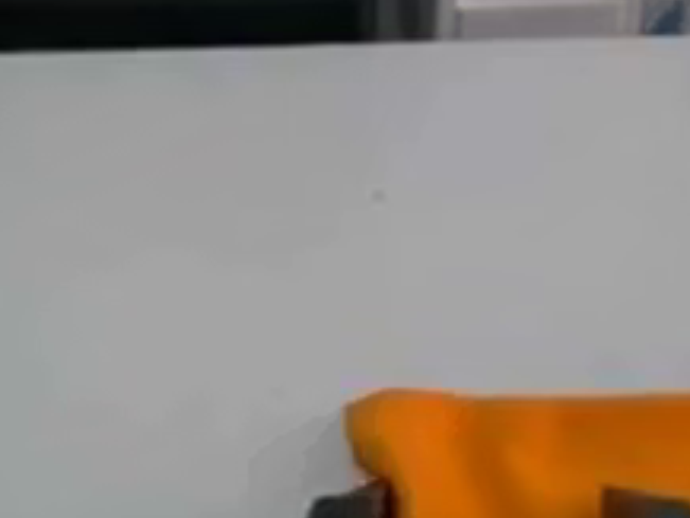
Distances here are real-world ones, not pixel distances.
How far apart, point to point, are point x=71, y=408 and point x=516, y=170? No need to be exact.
Just about 0.15 m.
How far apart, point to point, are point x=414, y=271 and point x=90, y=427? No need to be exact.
Just about 0.09 m.
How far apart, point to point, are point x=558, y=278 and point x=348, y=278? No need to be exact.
Just about 0.06 m.
